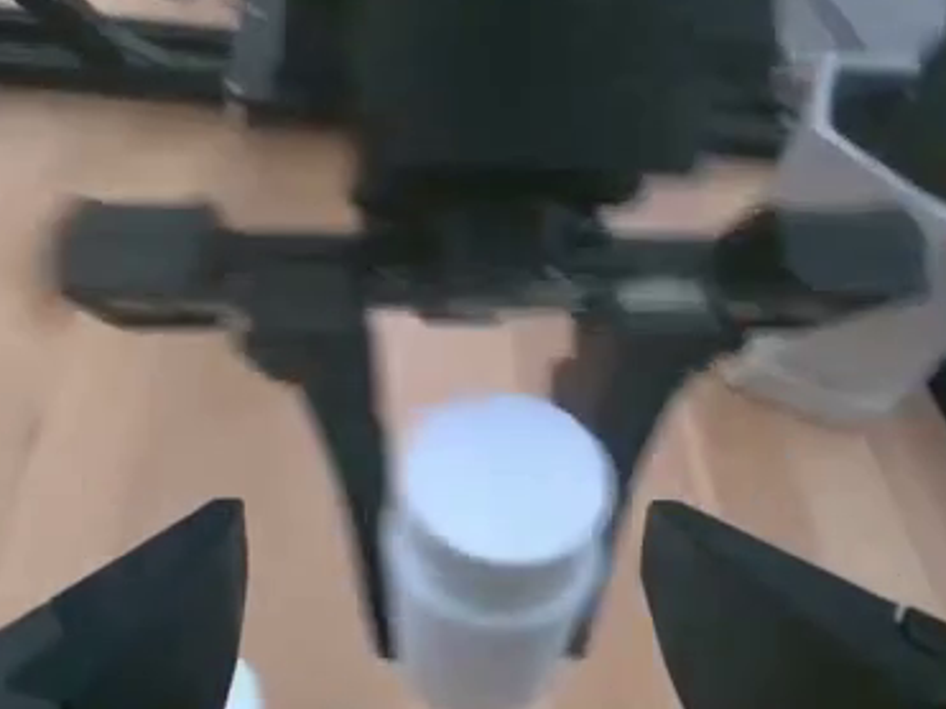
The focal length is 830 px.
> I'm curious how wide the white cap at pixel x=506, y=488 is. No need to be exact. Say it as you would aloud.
four centimetres
